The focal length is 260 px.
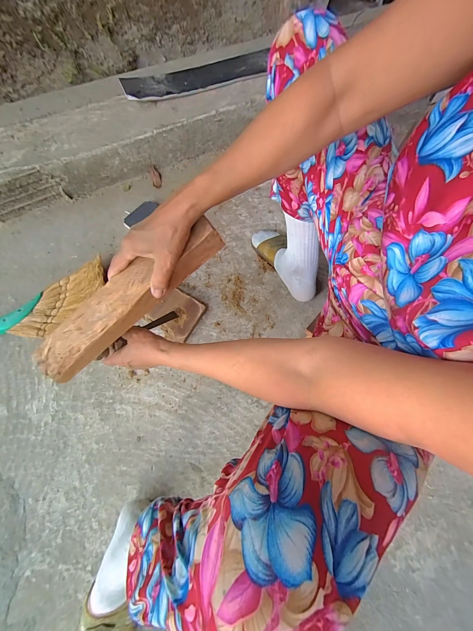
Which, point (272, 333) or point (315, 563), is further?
point (272, 333)

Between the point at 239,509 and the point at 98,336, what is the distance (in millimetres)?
283

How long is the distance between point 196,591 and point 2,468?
556 mm

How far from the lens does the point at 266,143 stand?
11.19 inches

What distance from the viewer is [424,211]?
8.89 inches

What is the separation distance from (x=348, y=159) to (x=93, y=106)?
650mm

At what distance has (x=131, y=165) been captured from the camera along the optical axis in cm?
70.2

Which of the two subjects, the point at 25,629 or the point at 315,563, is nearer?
the point at 315,563

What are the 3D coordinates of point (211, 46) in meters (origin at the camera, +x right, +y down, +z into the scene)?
(-0.089, -0.951, 0.935)

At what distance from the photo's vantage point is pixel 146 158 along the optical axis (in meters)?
0.704

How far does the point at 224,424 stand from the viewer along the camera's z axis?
54.6 cm

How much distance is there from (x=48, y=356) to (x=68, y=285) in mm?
305

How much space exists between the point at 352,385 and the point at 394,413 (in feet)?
0.116

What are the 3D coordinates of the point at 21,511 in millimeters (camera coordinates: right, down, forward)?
(-390, 355, 480)

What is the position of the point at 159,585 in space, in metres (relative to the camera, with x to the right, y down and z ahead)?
(-0.065, 0.226, 0.222)

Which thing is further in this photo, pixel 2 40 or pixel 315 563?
pixel 2 40

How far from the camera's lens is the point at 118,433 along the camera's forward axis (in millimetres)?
531

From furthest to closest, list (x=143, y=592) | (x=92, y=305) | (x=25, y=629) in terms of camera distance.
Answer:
1. (x=25, y=629)
2. (x=92, y=305)
3. (x=143, y=592)

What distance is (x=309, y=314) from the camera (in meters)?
0.624

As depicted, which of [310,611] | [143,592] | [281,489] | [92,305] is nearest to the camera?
[310,611]

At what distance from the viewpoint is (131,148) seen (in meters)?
0.665

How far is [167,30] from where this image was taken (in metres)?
0.856

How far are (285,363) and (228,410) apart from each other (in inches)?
12.31
